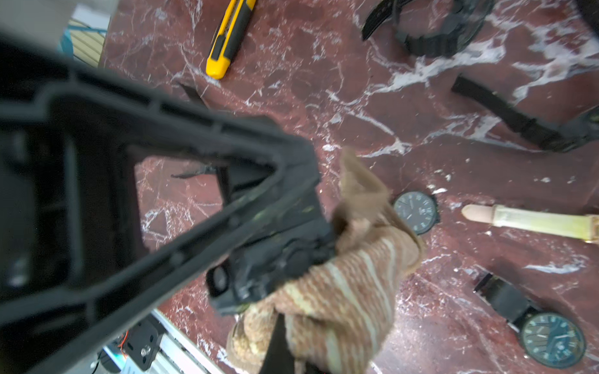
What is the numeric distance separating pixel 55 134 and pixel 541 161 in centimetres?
29.4

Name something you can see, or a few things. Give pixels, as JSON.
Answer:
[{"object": "brown striped cloth", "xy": [345, 293]}]

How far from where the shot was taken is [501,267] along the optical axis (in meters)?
0.20

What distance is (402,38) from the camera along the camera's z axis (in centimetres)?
20.1

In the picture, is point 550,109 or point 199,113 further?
point 550,109

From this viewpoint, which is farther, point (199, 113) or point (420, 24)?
point (420, 24)

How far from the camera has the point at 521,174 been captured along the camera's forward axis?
0.19m

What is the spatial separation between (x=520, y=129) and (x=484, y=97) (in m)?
0.04

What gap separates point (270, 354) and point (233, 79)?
31.4 cm

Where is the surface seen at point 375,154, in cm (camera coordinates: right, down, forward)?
(8.1, -3.3, 23.4)

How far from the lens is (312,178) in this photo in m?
0.07

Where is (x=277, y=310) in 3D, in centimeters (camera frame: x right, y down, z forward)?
(-0.8, 3.9, 7.5)

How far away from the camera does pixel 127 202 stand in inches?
2.59

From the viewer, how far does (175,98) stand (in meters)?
0.06

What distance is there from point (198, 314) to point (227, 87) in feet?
1.00

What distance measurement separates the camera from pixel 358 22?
0.794ft

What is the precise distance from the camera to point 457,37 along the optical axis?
17.9 cm

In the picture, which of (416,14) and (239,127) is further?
(416,14)
